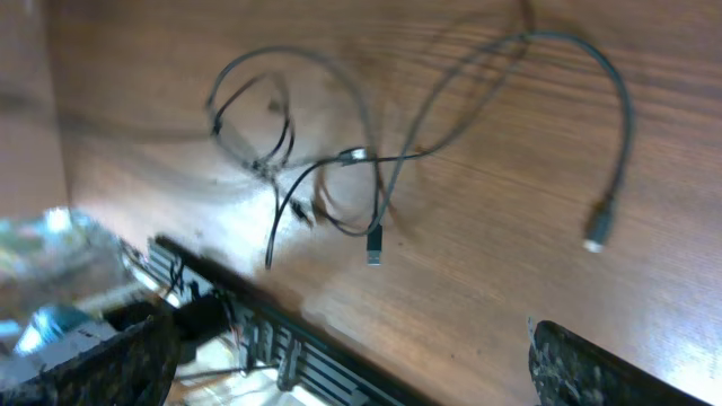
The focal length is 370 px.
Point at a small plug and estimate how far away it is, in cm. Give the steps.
Position in the image: (375, 238)
Edge pixels: (374, 228), (374, 265)
Apparent span = 265 - 228 = 37 px
Actual span ≈ 4.0 cm
Depth = focal length · actual span / apparent span = 370 · 4.0 / 37 = 40.0 cm
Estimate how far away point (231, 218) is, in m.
0.501
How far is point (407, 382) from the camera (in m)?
0.396
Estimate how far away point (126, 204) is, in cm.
65.7
